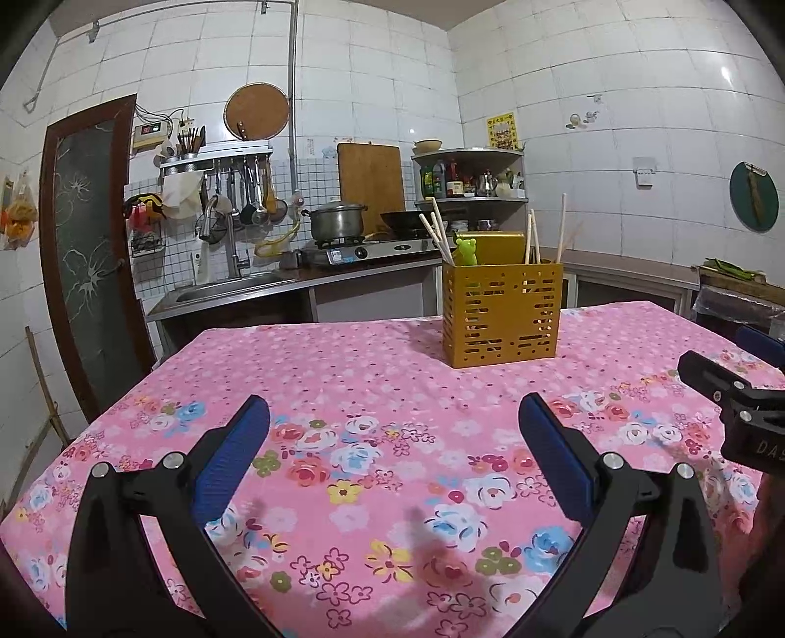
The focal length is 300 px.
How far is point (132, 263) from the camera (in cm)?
108.6
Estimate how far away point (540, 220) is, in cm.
173.1
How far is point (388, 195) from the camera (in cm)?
178.5
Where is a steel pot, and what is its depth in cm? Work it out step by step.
Pixel: (336, 220)
Edges: (333, 201), (338, 239)
Size in pixels = sqrt((338 - 333)^2 + (239 - 201)^2) = 38 px
True size ≈ 16.9 cm
Distance from the camera = focal length * true size / size in pixels = 300 * 16.9 / 38 = 133.4 cm
